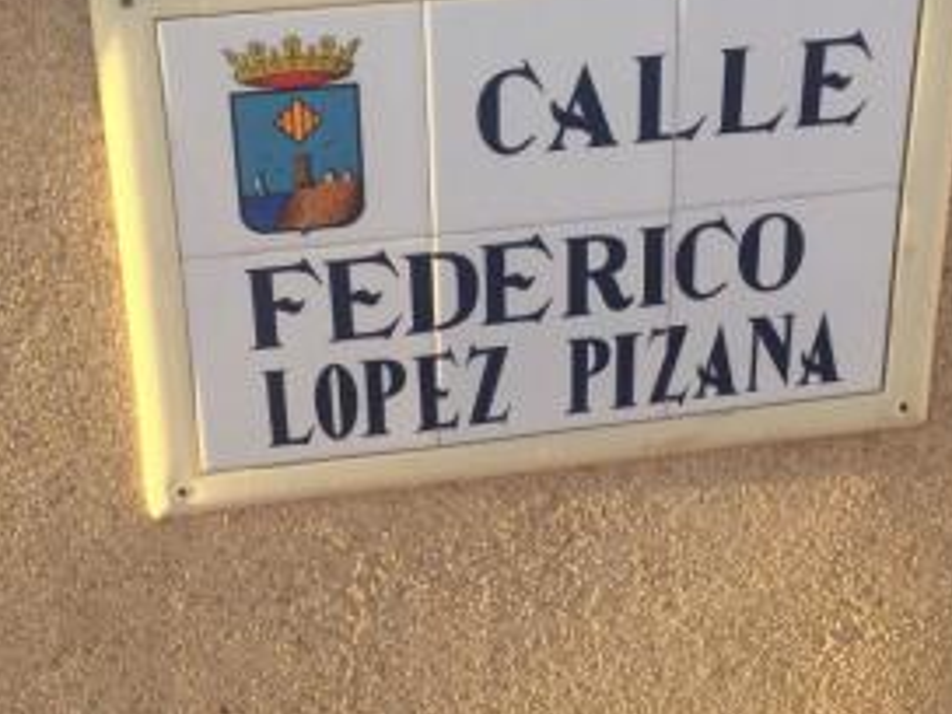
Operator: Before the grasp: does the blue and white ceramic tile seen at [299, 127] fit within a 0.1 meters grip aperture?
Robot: nope
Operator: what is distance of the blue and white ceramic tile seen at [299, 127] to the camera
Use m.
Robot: 1.55 meters
